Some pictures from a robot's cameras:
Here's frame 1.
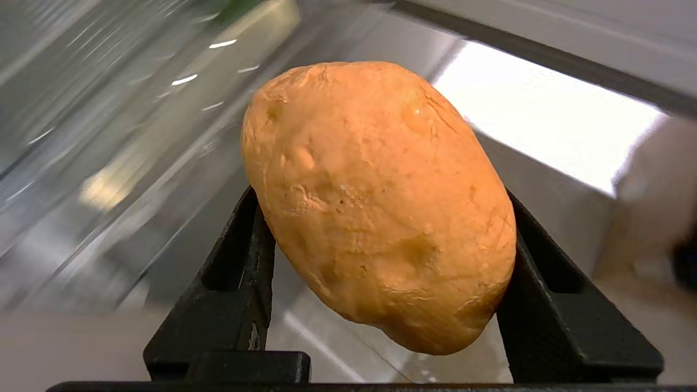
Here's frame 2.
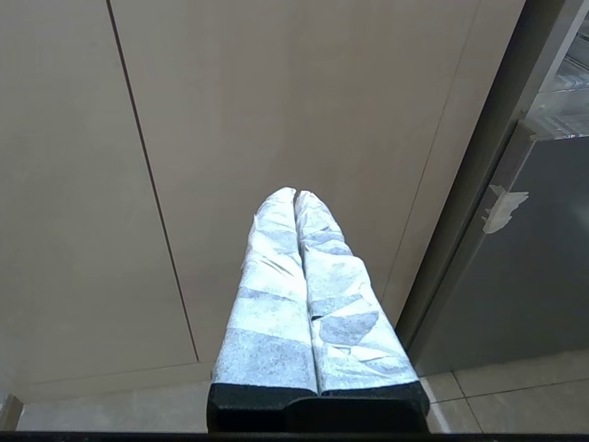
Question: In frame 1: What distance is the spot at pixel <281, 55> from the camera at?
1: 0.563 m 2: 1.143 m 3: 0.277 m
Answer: 1

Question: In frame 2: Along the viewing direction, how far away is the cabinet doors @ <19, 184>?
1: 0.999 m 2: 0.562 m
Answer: 2

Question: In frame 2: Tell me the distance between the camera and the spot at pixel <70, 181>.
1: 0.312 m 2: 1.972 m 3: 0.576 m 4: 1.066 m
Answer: 3

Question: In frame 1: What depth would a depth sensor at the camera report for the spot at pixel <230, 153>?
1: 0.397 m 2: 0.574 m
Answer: 2

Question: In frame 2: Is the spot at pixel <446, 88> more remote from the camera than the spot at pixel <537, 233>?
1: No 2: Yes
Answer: 1

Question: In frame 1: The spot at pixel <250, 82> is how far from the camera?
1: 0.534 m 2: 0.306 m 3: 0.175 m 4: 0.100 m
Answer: 1

